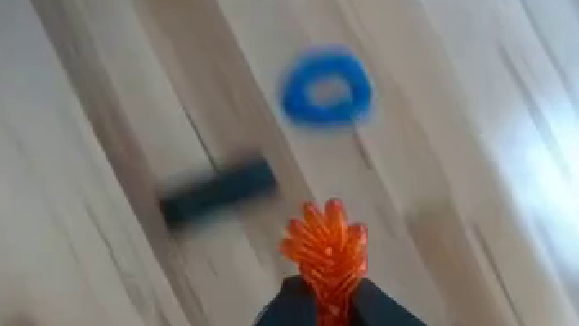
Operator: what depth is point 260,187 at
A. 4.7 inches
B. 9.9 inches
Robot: B. 9.9 inches
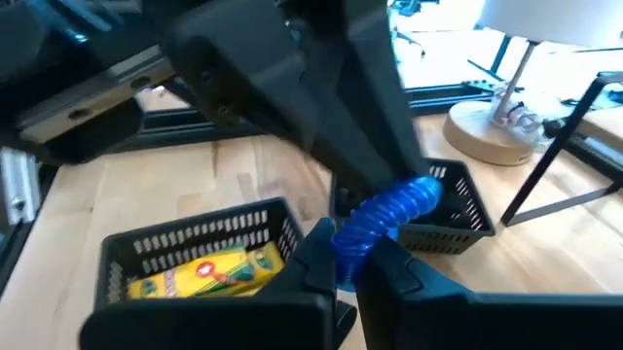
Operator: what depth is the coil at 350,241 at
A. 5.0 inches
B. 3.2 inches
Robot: B. 3.2 inches
